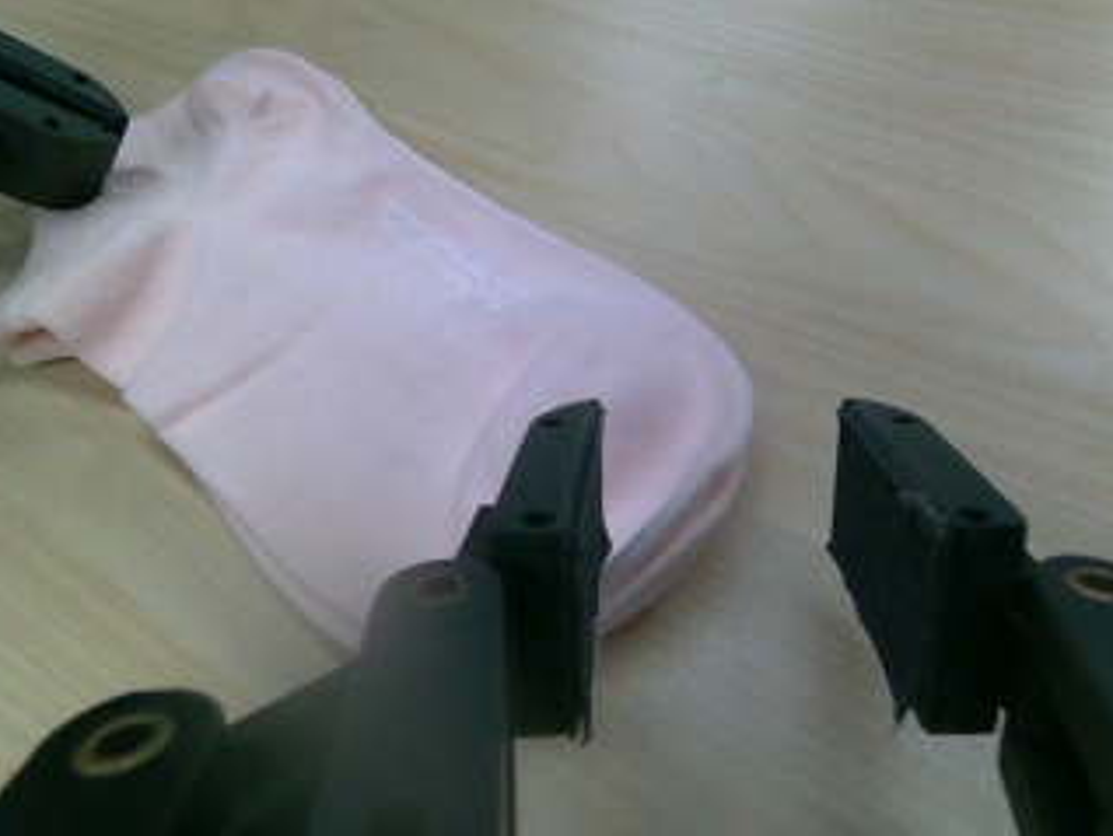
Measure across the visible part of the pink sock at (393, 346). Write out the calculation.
Real size ≈ 8.6 cm
Endpoints: (245, 545), (500, 206)
Apparent size = sqrt((500 - 245)^2 + (545 - 206)^2) = 424 px
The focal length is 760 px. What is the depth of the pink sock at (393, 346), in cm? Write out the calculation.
Distance = focal length * real size / apparent size = 760 * 8.6 / 424 = 15.4 cm
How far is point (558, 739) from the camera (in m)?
0.112
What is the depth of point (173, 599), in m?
0.128
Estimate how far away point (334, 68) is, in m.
0.212
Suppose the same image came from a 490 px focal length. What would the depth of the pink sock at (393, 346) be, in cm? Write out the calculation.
Distance = focal length * real size / apparent size = 490 * 8.6 / 424 = 9.9 cm
